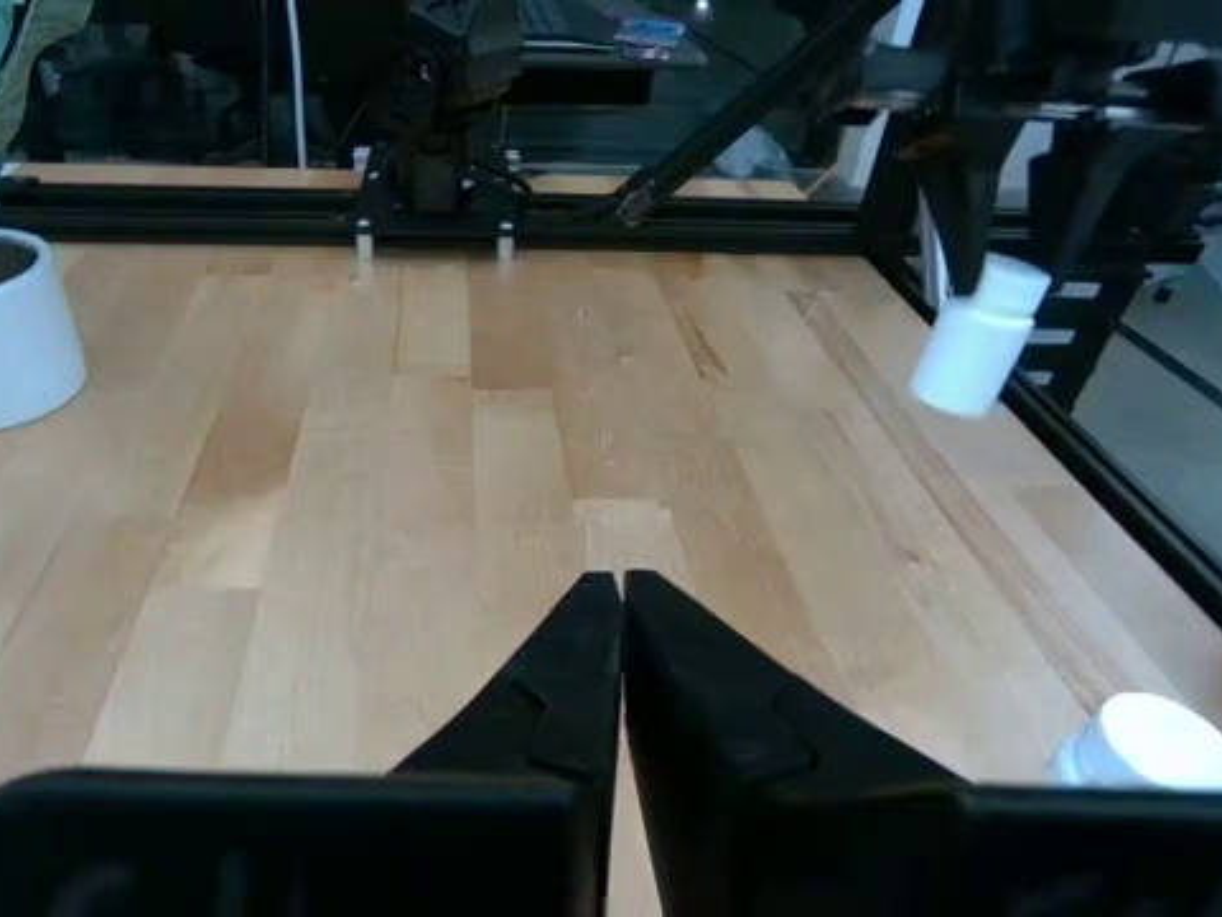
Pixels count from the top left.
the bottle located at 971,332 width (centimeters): 4
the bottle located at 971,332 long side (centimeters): 7
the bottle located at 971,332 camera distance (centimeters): 38
